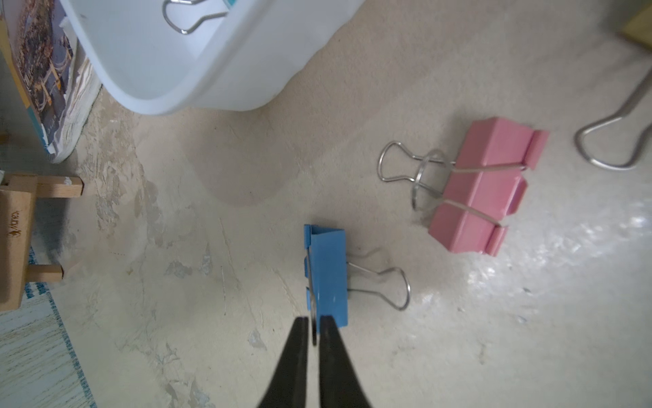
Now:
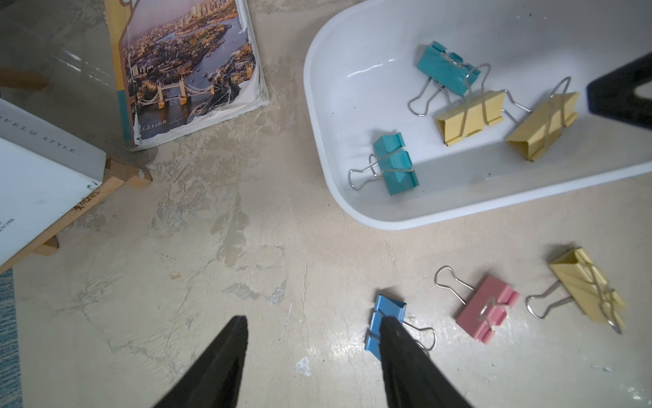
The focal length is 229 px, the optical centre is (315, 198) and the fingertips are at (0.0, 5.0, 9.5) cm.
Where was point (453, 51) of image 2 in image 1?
out of view
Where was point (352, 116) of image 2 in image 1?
out of view
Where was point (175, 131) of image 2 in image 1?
[67, 122]
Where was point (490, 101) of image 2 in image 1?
out of view
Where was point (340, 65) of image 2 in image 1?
out of view
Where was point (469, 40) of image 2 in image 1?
out of view
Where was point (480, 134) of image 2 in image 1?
out of view
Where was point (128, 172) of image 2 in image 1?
[42, 182]
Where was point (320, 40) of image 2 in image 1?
out of view
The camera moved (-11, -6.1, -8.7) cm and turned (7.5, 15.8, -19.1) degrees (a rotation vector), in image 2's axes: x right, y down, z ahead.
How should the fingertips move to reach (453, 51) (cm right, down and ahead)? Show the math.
Match in image 1: out of view, so can't triangulate
Depth by eye ≈ 20.9 cm
Right of the camera ≈ 12.7 cm
Down from the camera ≈ -12.6 cm
From the fingertips = (right, down, depth) − fingertips = (12.7, -12.6, 20.9) − (0.0, 5.0, 9.5) = (12.7, -17.6, 11.4) cm
Between the fingers? no
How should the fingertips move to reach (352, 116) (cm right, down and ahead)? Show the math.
Match in image 1: out of view, so can't triangulate
Depth by eye ≈ 22.2 cm
Right of the camera ≈ 3.6 cm
Down from the camera ≈ -7.4 cm
From the fingertips = (right, down, depth) − fingertips = (3.6, -7.4, 22.2) − (0.0, 5.0, 9.5) = (3.6, -12.4, 12.7) cm
Between the fingers? no
